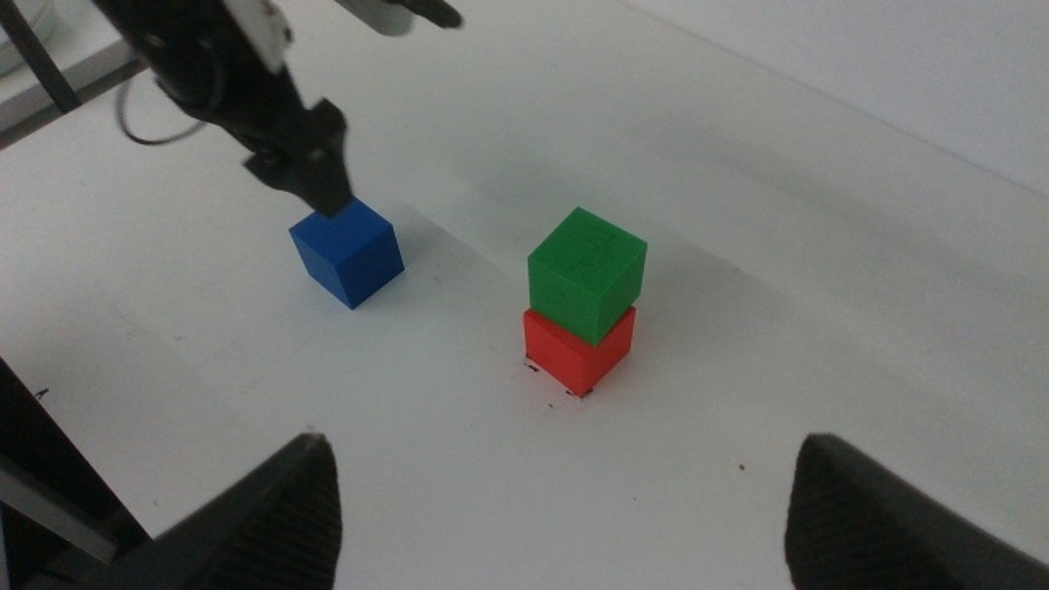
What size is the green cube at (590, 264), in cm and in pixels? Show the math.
True size ≈ 6.8 cm
Endpoints: (555, 322), (614, 226)
Size in the image = √((614 − 555)² + (322 − 226)²) = 113 px
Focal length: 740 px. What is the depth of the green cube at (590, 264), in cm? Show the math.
Distance = focal length × true size ÷ size in the image = 740 × 6.8 ÷ 113 = 44.5 cm
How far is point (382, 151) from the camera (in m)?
0.609
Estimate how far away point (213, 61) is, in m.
0.338
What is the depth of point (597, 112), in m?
0.630
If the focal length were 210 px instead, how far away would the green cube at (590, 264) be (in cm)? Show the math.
Distance = focal length × true size ÷ size in the image = 210 × 6.8 ÷ 113 = 12.6 cm
